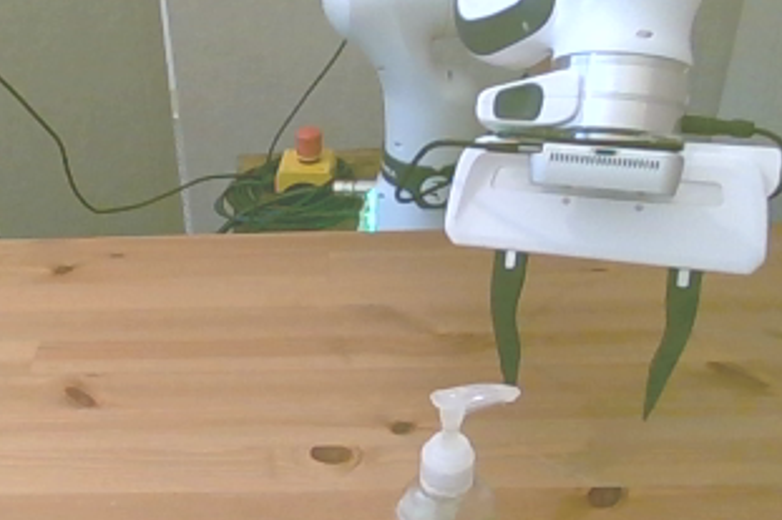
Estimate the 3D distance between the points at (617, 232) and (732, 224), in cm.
6.6
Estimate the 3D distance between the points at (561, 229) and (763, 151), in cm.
12.7
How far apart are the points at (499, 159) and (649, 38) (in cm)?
11.5
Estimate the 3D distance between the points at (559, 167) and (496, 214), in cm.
4.9
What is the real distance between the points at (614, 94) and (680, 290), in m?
0.13
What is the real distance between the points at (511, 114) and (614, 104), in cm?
6.3
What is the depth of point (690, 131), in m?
0.62
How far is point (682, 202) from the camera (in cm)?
60.8
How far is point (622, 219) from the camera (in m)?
0.62
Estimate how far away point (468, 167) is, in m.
0.65
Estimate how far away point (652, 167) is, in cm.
61.3
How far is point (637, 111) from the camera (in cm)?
59.3
